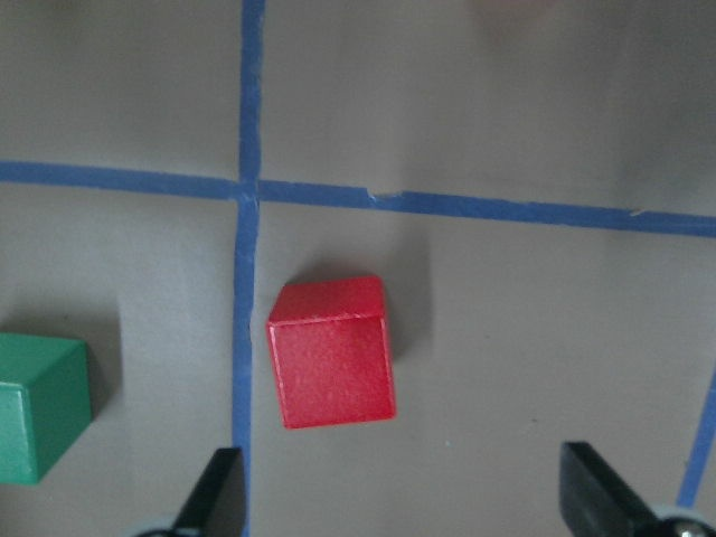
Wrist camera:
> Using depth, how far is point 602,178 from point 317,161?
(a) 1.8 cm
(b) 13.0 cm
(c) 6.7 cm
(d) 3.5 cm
b
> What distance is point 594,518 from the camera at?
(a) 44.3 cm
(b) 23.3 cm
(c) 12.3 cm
c
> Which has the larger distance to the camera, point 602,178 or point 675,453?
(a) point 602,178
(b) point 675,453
b
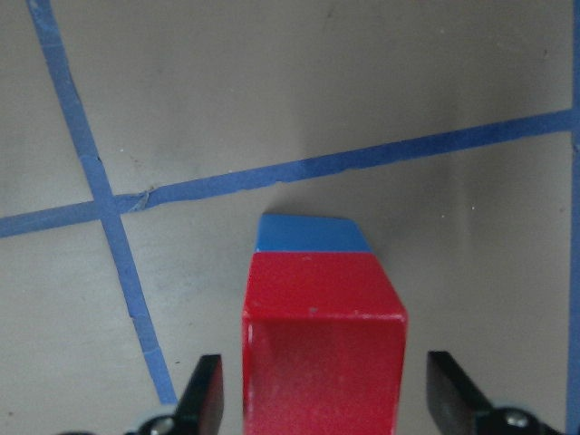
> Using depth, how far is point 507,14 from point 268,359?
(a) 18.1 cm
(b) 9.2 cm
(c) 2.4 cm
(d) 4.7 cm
a
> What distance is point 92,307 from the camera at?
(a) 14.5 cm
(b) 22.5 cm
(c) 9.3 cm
b
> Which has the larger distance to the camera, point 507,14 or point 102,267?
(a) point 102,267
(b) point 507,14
a
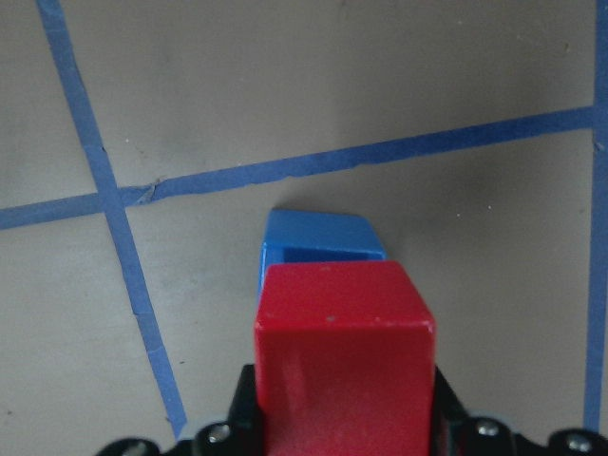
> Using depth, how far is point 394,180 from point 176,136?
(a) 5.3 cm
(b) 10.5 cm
b
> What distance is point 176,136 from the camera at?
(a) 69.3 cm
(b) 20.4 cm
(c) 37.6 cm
b
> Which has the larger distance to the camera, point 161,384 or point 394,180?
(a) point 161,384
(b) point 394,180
a
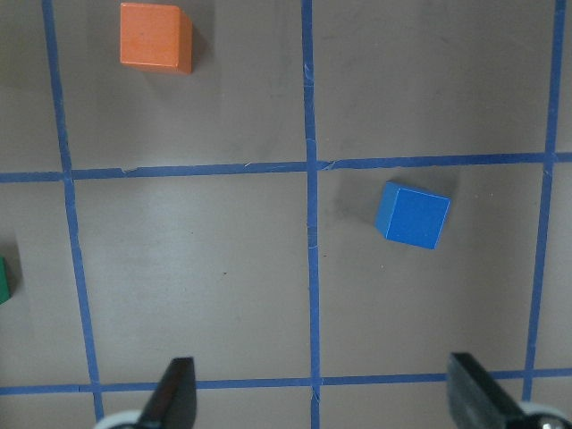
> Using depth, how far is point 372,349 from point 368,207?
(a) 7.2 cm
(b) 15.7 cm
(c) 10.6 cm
b
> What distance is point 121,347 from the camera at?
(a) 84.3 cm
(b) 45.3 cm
b
